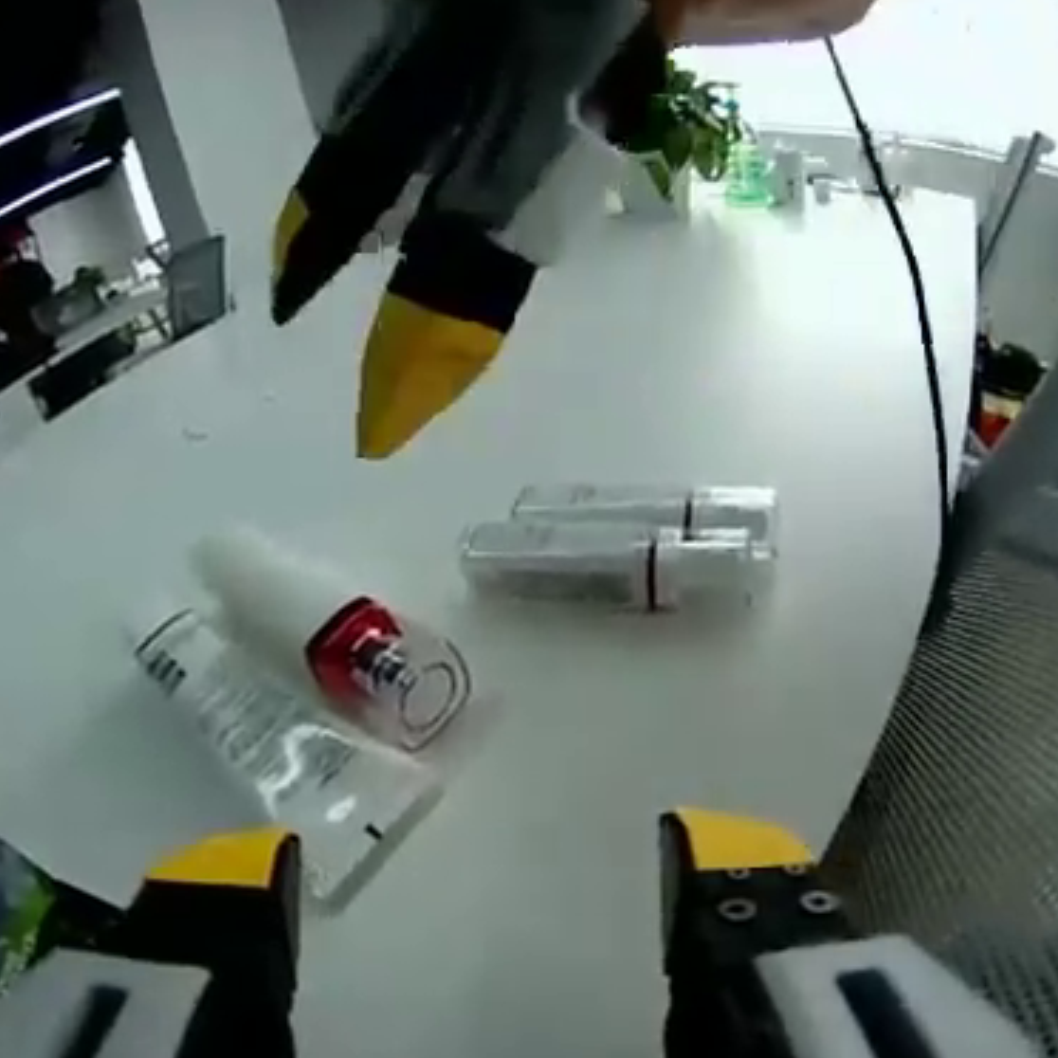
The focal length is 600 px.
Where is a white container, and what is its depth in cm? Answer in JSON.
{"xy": [536, 561], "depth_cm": 24.8}
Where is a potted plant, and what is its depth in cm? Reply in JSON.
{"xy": [692, 123], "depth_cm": 79.1}
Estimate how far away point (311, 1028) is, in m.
0.14
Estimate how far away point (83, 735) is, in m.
0.26
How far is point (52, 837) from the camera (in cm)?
20.7
